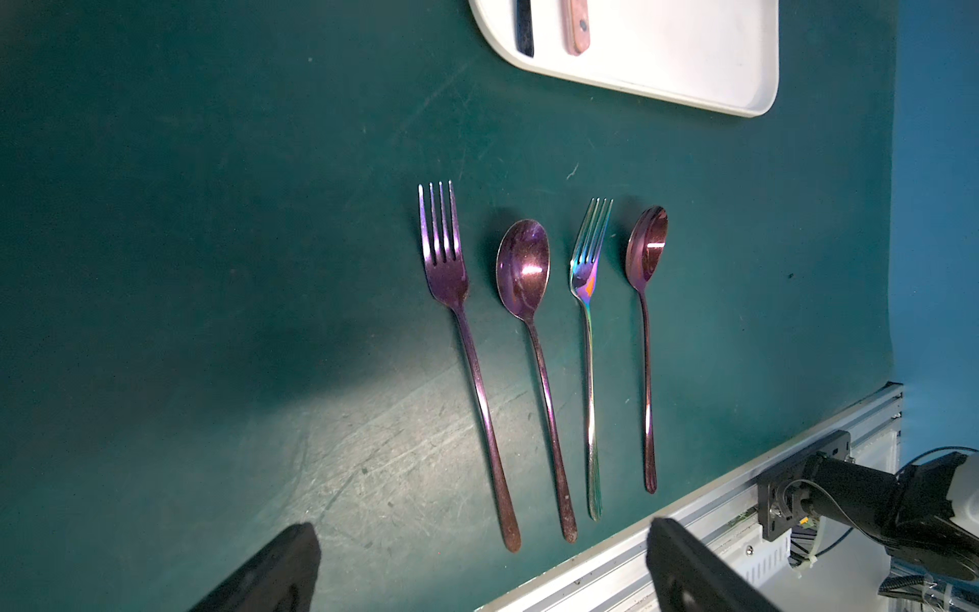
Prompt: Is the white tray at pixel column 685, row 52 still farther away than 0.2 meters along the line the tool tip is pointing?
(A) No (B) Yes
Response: B

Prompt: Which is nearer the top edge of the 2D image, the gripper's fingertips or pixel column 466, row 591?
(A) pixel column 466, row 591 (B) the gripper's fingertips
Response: B

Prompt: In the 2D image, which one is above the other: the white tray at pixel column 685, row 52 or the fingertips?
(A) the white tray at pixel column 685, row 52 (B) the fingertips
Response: A

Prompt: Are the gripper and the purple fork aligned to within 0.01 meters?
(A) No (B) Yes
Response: A

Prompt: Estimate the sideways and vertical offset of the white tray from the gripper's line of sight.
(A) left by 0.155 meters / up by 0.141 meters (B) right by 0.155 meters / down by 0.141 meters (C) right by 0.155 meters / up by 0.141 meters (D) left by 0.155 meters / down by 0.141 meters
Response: C

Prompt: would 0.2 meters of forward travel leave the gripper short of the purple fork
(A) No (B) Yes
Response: A

